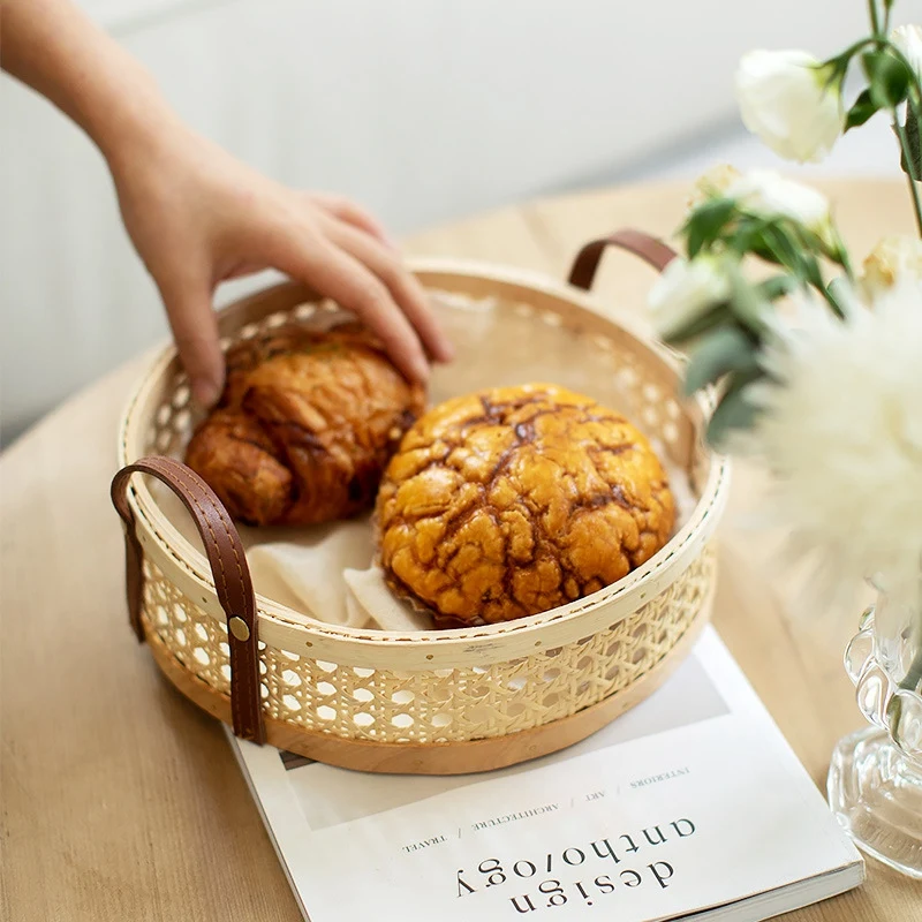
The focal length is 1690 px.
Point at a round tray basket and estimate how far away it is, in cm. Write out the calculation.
Pixel: (416, 669)
Endpoints: (135, 627), (716, 521)
Apparent size = √((716 - 135)² + (627 - 521)²) = 591 px
Actual size ≈ 22.8 cm
Depth = focal length × actual size / apparent size = 1690 × 22.8 / 591 = 65.2 cm
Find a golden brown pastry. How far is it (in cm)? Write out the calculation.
Pixel: (519, 504)
Endpoints: (378, 536), (664, 471)
Apparent size = √((664 - 378)² + (536 - 471)²) = 293 px
Actual size ≈ 11.6 cm
Depth = focal length × actual size / apparent size = 1690 × 11.6 / 293 = 66.9 cm
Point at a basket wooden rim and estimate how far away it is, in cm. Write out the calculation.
Pixel: (428, 642)
Endpoints: (137, 527), (723, 504)
Apparent size = √((723 - 137)² + (527 - 504)²) = 586 px
Actual size ≈ 21.8 cm
Depth = focal length × actual size / apparent size = 1690 × 21.8 / 586 = 62.9 cm
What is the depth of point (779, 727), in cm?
68.7
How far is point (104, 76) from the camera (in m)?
0.730
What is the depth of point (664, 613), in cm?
66.5
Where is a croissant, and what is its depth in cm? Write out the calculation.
Pixel: (303, 424)
Endpoints: (216, 491), (388, 360)
Apparent size = √((388 - 216)² + (491 - 360)²) = 216 px
Actual size ≈ 9.5 cm
Depth = focal length × actual size / apparent size = 1690 × 9.5 / 216 = 74.3 cm
